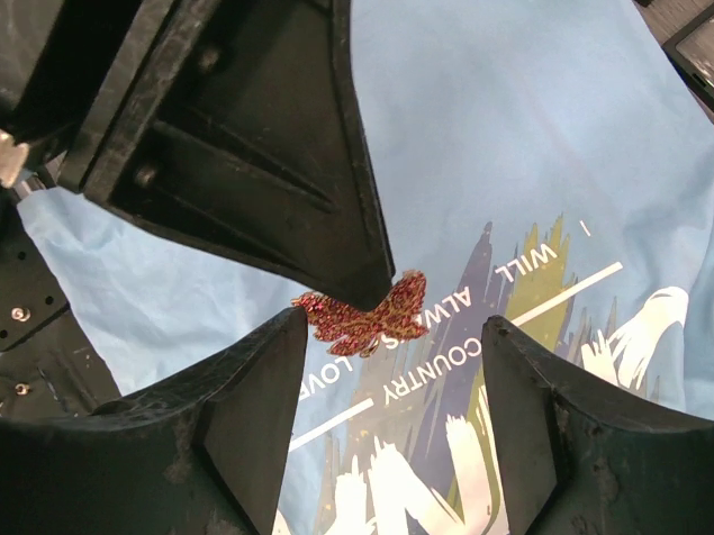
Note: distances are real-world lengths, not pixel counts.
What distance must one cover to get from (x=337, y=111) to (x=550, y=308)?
0.801 feet

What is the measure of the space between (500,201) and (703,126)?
0.474 ft

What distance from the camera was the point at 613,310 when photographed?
29.9 cm

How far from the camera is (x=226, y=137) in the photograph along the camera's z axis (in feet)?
0.378

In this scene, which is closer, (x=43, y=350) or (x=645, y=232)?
(x=645, y=232)

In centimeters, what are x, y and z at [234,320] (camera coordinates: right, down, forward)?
(-8.4, 3.7, 34.5)

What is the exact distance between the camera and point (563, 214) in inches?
12.46

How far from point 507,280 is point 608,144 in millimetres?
117

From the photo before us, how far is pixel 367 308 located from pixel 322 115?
0.059 meters

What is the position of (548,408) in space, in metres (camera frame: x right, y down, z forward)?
(0.032, 0.024, 0.079)

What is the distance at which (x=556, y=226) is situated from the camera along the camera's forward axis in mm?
317

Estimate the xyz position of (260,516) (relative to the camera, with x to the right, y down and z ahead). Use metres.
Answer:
(-0.020, 0.053, 0.104)

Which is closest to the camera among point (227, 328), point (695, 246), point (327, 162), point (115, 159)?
point (115, 159)

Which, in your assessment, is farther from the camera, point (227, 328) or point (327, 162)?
point (227, 328)

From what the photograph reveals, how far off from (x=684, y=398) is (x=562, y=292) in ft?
0.303

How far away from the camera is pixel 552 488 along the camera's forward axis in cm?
7.7

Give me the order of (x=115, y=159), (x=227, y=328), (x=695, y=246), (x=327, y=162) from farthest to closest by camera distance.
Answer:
1. (x=227, y=328)
2. (x=695, y=246)
3. (x=327, y=162)
4. (x=115, y=159)

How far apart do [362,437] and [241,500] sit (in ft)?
0.796

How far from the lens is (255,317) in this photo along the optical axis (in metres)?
0.341

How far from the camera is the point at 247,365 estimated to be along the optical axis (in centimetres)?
10.0

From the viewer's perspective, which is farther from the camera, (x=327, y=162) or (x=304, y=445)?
(x=304, y=445)

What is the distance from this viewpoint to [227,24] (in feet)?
0.341

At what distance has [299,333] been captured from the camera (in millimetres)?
142
